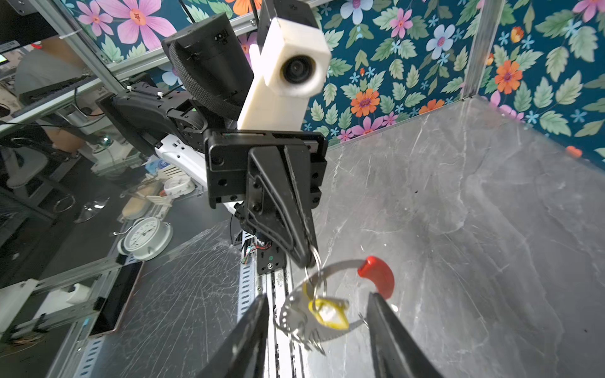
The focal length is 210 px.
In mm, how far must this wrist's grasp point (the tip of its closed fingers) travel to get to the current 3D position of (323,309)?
29

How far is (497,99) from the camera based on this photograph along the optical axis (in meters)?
0.687

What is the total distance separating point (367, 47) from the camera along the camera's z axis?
63.0 cm

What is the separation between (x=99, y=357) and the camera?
0.470 metres

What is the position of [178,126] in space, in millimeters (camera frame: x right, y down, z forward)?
(-167, -63, 254)

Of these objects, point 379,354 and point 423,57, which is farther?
point 423,57

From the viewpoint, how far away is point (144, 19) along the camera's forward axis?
48.7cm

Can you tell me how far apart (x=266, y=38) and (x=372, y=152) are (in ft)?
1.969

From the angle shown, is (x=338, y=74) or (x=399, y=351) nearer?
(x=399, y=351)

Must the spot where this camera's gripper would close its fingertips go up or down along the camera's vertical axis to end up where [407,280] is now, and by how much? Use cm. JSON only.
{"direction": "down", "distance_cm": 13.3}

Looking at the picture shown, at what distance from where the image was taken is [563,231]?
40.8 centimetres

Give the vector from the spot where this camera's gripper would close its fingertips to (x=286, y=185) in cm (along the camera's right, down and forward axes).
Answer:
(-1.9, -4.9, 4.6)

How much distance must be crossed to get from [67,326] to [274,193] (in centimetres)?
80.6

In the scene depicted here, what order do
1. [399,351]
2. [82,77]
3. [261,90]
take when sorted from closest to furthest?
[399,351], [261,90], [82,77]

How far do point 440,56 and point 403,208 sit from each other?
50.6cm

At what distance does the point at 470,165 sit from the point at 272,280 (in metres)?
0.566

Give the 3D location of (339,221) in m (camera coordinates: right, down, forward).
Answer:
(0.057, 0.095, 0.547)

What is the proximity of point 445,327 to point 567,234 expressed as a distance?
296 mm

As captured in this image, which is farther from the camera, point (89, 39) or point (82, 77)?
point (82, 77)

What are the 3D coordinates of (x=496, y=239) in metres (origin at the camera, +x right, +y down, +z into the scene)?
(0.359, 0.109, 0.429)

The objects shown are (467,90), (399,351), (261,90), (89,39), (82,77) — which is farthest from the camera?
(467,90)

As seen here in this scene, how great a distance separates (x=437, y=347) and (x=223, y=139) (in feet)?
1.427

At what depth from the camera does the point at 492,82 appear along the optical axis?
69.0cm

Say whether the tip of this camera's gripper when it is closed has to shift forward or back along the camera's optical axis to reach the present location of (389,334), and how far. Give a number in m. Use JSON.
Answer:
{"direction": "back", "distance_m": 0.025}

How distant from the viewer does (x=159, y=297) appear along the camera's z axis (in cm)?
52.7

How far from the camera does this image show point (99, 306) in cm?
54.1

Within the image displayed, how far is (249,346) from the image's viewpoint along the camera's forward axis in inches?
2.75
